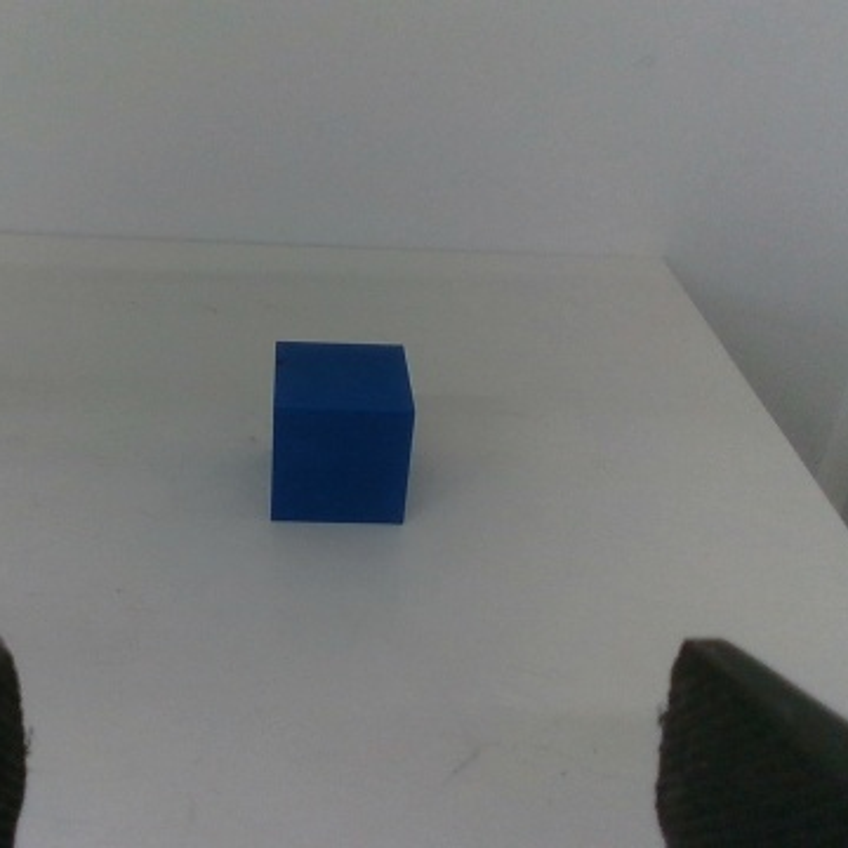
Checking alignment with the blue cube: does the arm go left or right?

Looks like right.

how much further does the gripper need to advance to be level with the blue cube

It's 25.6 centimetres.

